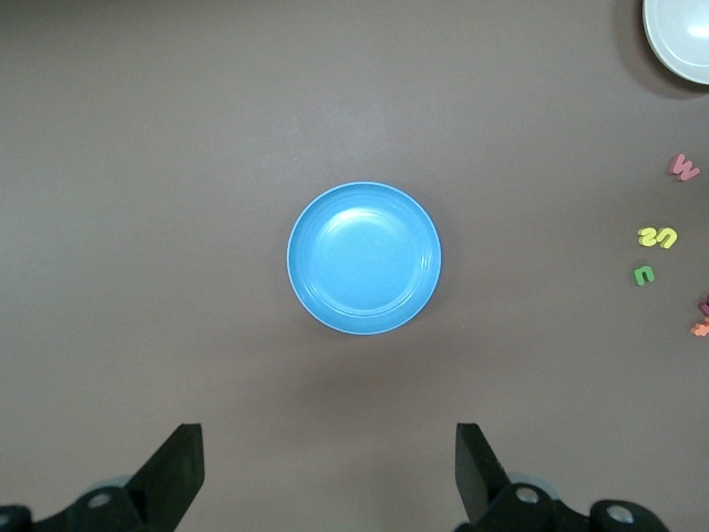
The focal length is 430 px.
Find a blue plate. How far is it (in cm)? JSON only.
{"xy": [362, 259], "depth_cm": 56.7}
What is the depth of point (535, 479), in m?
0.617
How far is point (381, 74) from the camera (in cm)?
54.1
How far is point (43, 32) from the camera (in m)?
0.530
